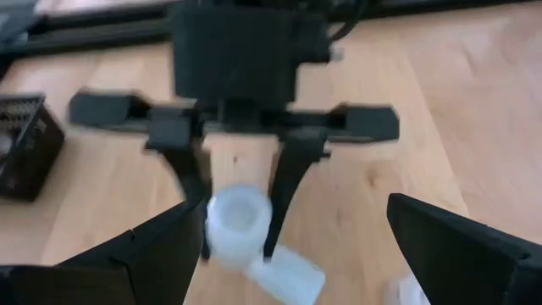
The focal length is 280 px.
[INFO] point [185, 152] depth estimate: 0.143 metres
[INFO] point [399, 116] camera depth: 0.272 metres
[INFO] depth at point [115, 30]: 0.372 metres
